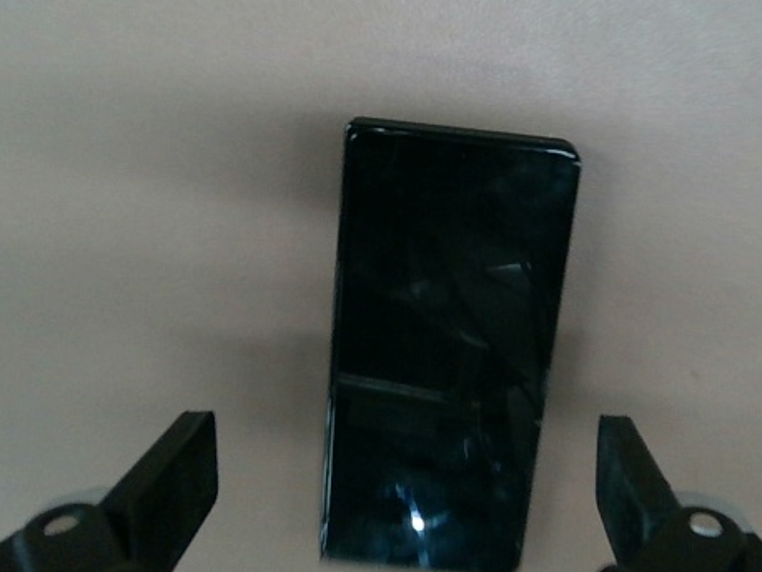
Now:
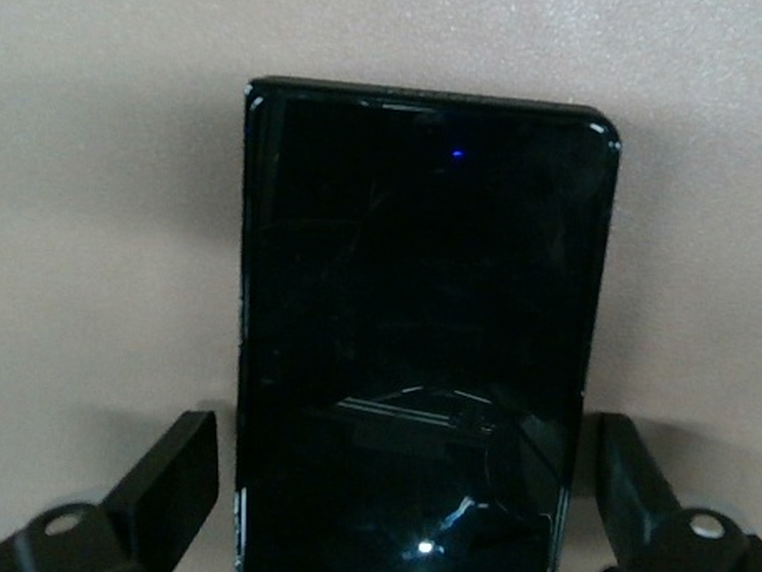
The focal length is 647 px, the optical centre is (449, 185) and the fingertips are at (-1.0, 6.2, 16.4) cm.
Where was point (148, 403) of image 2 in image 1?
[216, 331]
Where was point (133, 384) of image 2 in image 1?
[205, 318]
